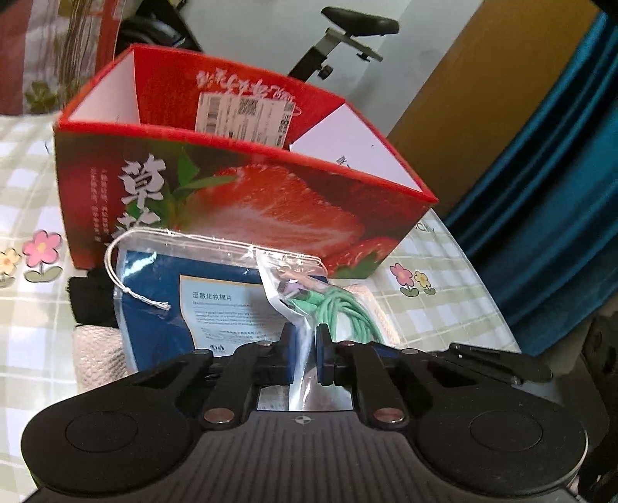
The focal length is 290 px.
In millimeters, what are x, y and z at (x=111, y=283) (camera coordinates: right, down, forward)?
(-130, 14, 164)

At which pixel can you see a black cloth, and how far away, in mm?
[91, 298], 148 mm

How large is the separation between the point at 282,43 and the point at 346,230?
1099 millimetres

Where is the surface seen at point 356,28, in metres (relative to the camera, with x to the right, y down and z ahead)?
(0.157, -0.705, 0.650)

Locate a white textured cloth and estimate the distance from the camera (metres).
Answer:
[97, 356], 0.123 metres

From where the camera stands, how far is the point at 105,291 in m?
0.157

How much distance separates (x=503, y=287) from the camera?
645mm

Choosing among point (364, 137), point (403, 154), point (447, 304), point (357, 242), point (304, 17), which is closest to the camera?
point (357, 242)

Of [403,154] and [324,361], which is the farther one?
[403,154]

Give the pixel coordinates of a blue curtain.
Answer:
(560,194)

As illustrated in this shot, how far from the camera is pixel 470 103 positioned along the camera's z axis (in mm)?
563

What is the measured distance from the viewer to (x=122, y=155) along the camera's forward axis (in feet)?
0.425

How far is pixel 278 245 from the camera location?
235mm

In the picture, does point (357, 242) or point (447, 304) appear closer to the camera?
point (357, 242)

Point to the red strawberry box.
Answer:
(247, 201)

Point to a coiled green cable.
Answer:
[340, 306]

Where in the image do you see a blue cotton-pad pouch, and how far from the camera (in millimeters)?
(185, 306), 174 millimeters

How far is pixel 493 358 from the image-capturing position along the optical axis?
0.548ft

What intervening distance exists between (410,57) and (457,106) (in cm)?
35.4

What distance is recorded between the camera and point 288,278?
0.176 metres

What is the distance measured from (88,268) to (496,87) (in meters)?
0.870

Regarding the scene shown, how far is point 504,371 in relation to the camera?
0.506 feet

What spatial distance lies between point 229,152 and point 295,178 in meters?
0.048
